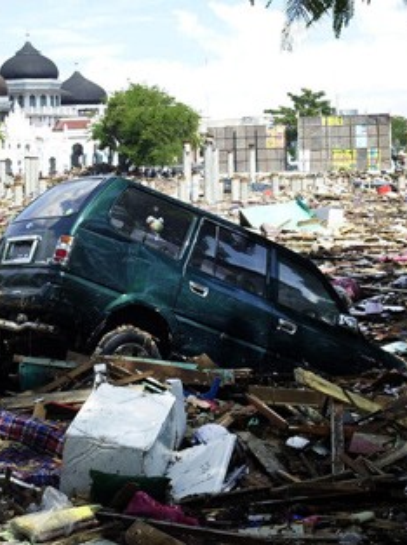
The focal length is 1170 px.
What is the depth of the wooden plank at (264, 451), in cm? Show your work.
Edge pixels: (240, 431), (278, 475)
Actual size ~ 33.7 cm
Size in the image = sqrt((278 - 240)**2 + (475 - 431)**2) = 58 px
Distance from the camera = focal length * actual size / size in the image = 1170 * 33.7 / 58 = 679.8 cm
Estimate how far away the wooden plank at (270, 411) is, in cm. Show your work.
Edge pixels: (245, 393), (288, 429)
Actual size ~ 35.6 cm
Size in the image = sqrt((288 - 245)**2 + (429 - 393)**2) = 56 px
Distance from the camera = focal length * actual size / size in the image = 1170 * 35.6 / 56 = 743.8 cm
